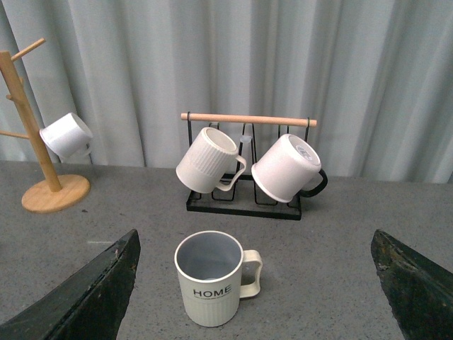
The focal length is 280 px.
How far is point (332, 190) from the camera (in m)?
0.629
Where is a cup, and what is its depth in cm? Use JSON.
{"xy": [209, 258], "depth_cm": 39.9}
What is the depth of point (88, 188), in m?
0.623
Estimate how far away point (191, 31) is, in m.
0.547
